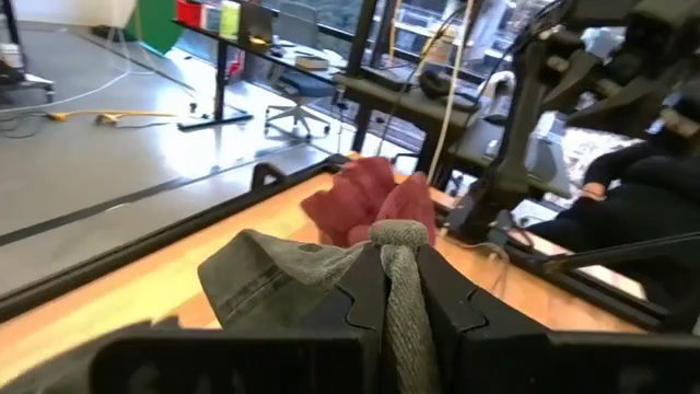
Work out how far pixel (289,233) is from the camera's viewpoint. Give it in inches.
24.1 in
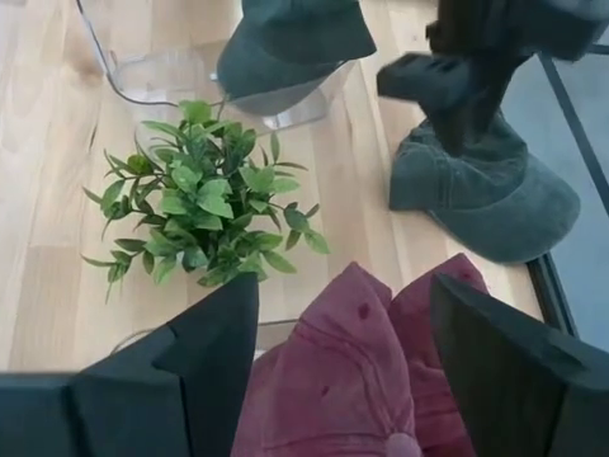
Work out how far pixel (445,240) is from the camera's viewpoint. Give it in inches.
18.6 in
